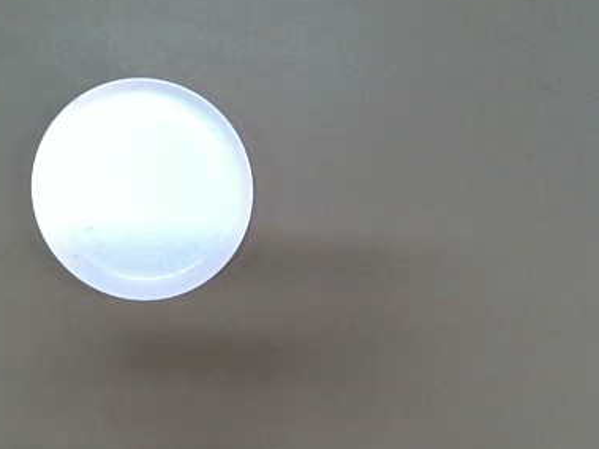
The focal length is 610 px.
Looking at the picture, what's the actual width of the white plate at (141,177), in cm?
My estimate is 18.5cm.
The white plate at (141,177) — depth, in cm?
It's roughly 52.0cm from the lens.
